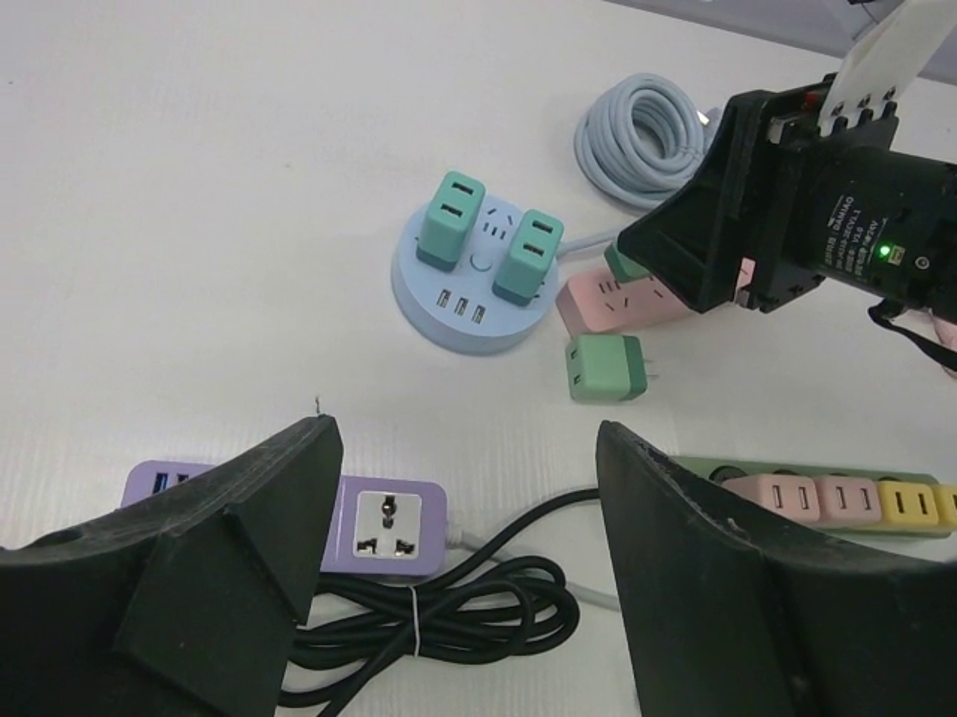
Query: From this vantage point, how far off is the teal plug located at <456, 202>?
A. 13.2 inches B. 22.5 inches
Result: A
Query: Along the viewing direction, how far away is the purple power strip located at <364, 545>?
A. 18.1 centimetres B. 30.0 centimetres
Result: B
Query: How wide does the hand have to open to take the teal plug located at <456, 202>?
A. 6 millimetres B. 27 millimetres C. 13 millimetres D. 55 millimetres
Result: B
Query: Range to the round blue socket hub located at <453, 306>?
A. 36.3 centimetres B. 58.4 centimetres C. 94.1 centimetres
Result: A
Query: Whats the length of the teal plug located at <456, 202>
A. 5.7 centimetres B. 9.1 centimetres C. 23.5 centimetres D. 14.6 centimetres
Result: A
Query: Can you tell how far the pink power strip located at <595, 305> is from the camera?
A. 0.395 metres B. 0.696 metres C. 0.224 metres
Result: A
